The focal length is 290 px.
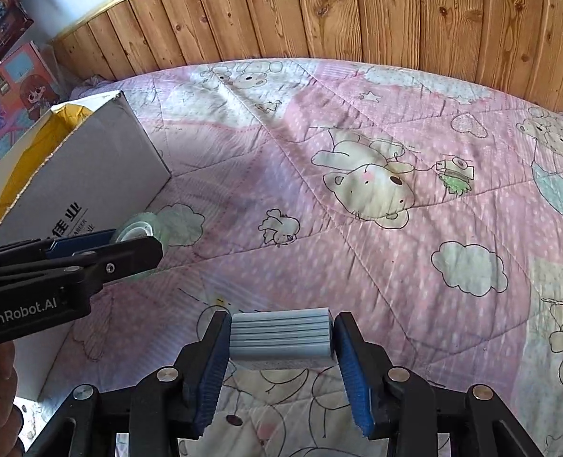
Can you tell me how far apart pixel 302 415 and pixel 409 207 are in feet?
0.585

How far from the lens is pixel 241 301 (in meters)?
0.209

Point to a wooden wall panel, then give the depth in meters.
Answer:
(377, 2), 0.307 meters

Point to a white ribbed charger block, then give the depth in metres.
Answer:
(281, 340), 0.110 metres

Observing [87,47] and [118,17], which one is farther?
[87,47]

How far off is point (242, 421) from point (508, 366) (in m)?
0.184

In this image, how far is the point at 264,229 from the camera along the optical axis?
0.242 m

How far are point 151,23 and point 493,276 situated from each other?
694 mm

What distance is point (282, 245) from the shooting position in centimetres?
23.1

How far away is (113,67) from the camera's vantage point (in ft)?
1.932

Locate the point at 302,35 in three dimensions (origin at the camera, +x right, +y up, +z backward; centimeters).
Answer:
(3.4, 31.6, -40.1)

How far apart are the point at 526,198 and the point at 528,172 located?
0.044 m

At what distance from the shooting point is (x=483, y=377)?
0.457ft

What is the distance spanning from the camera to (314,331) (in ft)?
0.354

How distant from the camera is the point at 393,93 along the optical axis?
332mm

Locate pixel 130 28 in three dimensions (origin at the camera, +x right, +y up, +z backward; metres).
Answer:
(-0.334, 0.452, -0.474)

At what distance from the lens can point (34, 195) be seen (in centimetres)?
16.8

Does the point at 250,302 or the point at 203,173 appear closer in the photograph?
the point at 250,302

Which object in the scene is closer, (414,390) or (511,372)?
(414,390)
